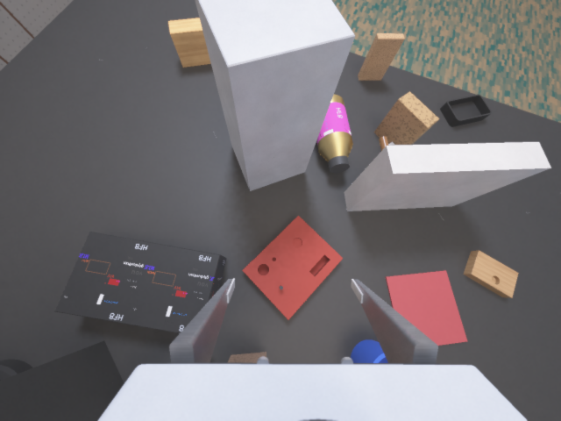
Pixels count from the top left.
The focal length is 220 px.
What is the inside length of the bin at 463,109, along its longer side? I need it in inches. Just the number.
2.7
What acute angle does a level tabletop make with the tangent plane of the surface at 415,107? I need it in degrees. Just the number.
1
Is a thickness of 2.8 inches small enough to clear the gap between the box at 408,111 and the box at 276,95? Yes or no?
yes
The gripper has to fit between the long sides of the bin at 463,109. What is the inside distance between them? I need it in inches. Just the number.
1.6
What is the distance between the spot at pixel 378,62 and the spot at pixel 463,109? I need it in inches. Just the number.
7.3
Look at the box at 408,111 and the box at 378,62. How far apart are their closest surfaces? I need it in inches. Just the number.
4.0
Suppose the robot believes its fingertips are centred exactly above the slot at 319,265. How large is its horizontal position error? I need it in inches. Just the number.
2.2
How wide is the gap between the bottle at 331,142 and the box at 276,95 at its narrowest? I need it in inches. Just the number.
1.1
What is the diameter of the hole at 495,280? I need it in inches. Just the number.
0.5
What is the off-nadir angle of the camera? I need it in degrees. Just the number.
18
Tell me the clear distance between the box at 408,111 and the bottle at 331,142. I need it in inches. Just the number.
2.3
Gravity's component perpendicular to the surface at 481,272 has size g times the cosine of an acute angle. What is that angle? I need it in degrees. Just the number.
0
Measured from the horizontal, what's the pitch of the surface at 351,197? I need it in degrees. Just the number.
90
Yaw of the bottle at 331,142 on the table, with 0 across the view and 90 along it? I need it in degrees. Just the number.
84
